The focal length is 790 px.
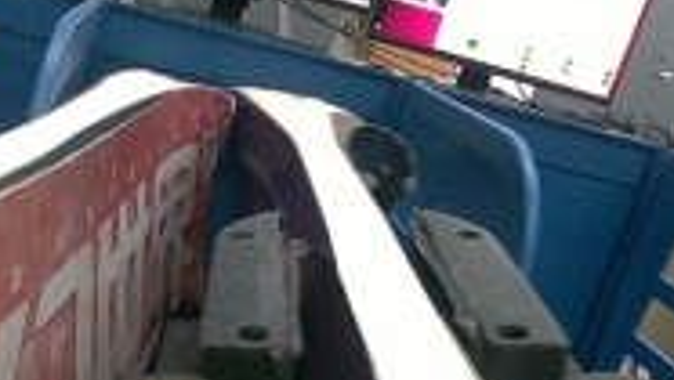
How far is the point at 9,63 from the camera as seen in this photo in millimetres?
186

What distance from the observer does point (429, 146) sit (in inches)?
7.32

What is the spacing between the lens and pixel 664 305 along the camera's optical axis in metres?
0.22

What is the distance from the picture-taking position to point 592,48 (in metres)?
1.90

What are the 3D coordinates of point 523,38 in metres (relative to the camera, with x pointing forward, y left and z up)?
(1.869, -0.422, 0.347)

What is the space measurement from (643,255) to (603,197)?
0.02 meters

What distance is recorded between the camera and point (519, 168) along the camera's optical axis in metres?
0.14

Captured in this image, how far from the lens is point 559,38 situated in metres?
1.88

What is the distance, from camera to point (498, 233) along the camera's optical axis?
0.14 metres

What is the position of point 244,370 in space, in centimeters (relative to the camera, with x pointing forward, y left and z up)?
(7.1, 0.9, -1.7)

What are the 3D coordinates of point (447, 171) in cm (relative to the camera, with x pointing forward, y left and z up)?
(17.4, -2.3, 0.4)

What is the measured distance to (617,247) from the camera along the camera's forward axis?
0.788ft

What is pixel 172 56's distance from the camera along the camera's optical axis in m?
0.20
